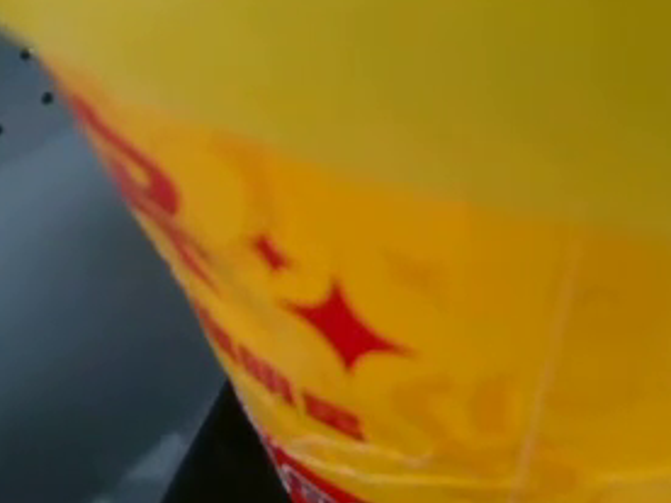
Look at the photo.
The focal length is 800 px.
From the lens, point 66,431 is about 277 millimetres away.
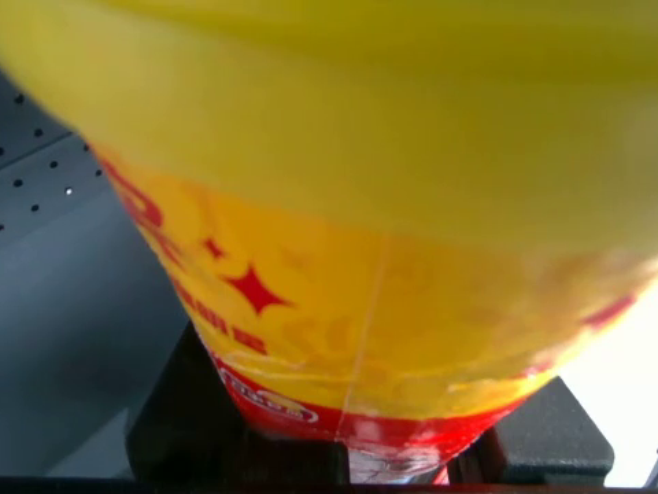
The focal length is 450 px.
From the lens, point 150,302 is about 279 millimetres away.
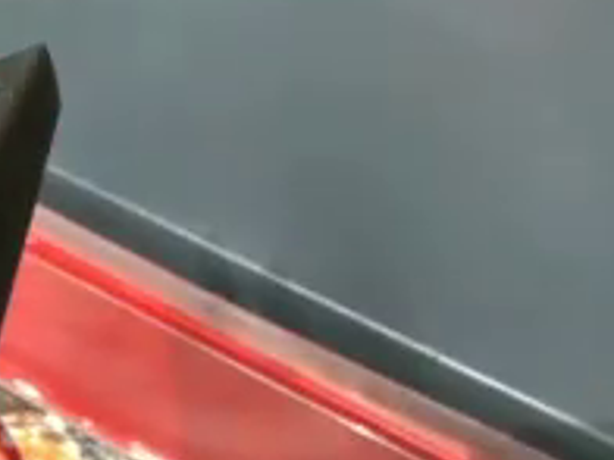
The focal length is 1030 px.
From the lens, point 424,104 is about 199 millimetres away.
